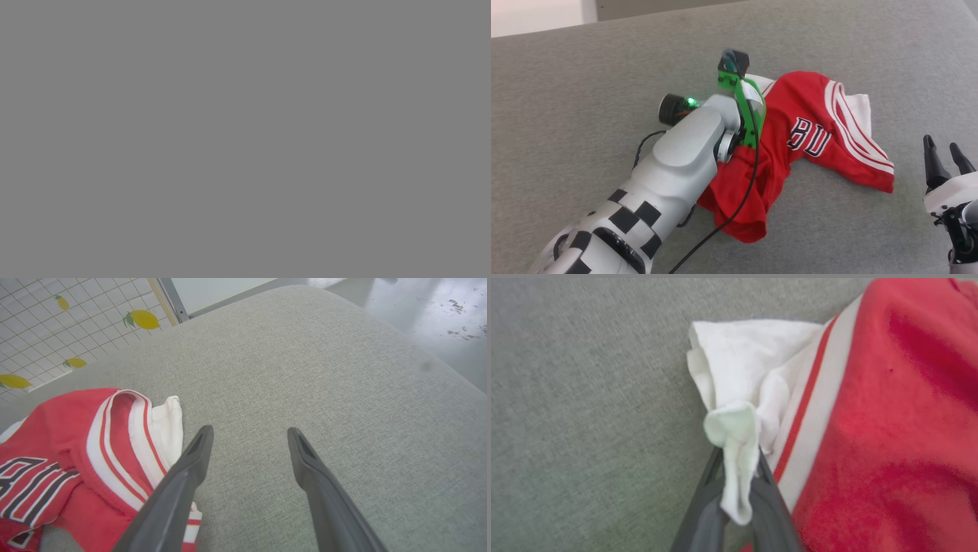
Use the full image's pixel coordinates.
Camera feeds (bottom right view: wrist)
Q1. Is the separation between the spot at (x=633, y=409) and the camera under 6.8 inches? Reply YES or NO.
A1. YES

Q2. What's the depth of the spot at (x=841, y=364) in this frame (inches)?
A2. From the lens, the spot at (x=841, y=364) is about 4.1 inches away.

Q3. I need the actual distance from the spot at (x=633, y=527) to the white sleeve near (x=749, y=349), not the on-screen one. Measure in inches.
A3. The distance from the spot at (x=633, y=527) to the white sleeve near (x=749, y=349) is 3.6 inches.

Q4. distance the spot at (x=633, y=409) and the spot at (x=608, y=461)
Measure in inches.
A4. The segment joining the spot at (x=633, y=409) and the spot at (x=608, y=461) has a length of 1.0 inches.

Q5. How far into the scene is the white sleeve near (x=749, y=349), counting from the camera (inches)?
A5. The estimated depth of the white sleeve near (x=749, y=349) from the camera is 4.8 inches.

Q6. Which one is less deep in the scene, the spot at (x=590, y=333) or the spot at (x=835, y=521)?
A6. Depth-wise, of the spot at (x=590, y=333) and the spot at (x=835, y=521), the nearer is the spot at (x=835, y=521).

